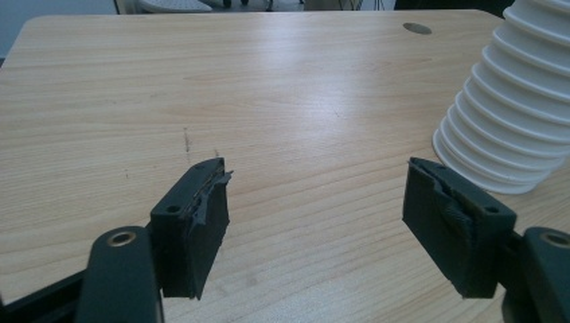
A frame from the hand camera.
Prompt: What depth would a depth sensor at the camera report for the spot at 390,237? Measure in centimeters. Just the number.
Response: 19

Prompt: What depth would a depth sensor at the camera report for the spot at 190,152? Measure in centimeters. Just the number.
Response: 22

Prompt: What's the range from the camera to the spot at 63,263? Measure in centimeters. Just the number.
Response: 16

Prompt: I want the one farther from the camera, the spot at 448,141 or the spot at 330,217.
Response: spot at 448,141

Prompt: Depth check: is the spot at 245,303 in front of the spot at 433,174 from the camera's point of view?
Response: No

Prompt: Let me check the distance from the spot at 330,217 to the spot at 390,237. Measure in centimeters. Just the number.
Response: 4

